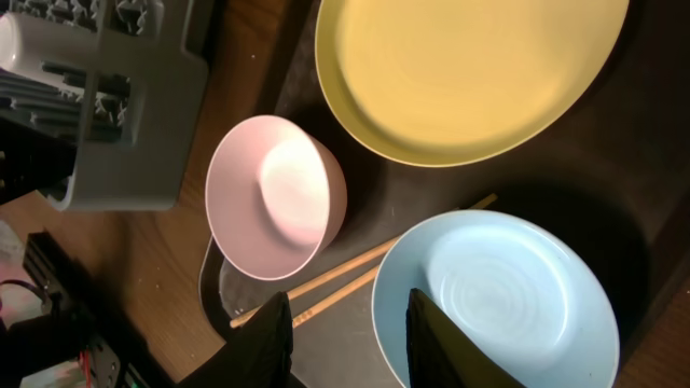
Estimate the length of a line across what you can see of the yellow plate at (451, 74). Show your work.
Real span ≈ 16.9 cm
Edge pixels: (321, 83), (589, 83)
Span in the image = 589 − 321 = 268 px
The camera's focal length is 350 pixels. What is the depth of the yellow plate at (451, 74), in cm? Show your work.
Depth = focal length × real span ÷ span in the image = 350 × 16.9 ÷ 268 = 22.1 cm
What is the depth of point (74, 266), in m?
0.502
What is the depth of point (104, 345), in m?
0.406
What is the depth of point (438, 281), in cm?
23.4
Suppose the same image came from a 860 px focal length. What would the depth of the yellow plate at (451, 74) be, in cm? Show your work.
Depth = focal length × real span ÷ span in the image = 860 × 16.9 ÷ 268 = 54.2 cm
